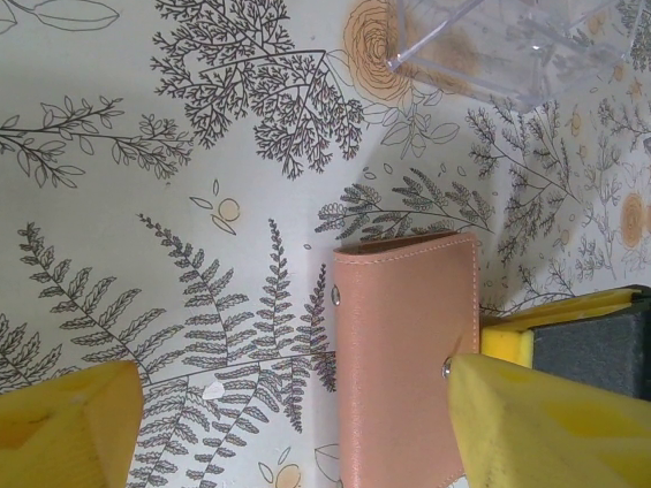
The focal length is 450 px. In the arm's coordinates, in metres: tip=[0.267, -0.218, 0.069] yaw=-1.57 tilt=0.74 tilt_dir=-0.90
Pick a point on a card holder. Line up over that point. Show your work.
Card holder: at (403, 365)
Going straight down, the gripper lands at: (192, 326)
Error right in the image ~ 0.077 m
Error up in the image ~ -0.025 m
Image right, in the arm's axes = (cos(yaw), sin(yaw)) = (cos(-1.57), sin(-1.57)) = (0.001, -1.000)
Image up, in the arm's axes = (-sin(yaw), cos(yaw)) = (1.000, 0.001)
Move = error right * image right + error up * image up = 0.077 * (0.001, -1.000) + (-0.025) * (1.000, 0.001) = (-0.025, -0.077) m
New position = tip + move = (0.267, -0.218) + (-0.025, -0.077) = (0.242, -0.295) m
Distance to move = sqrt((-0.025)**2 + (-0.077)**2) = 0.081 m
Already lined up (within 0.02 m)? 0.081 >= 0.02, so no
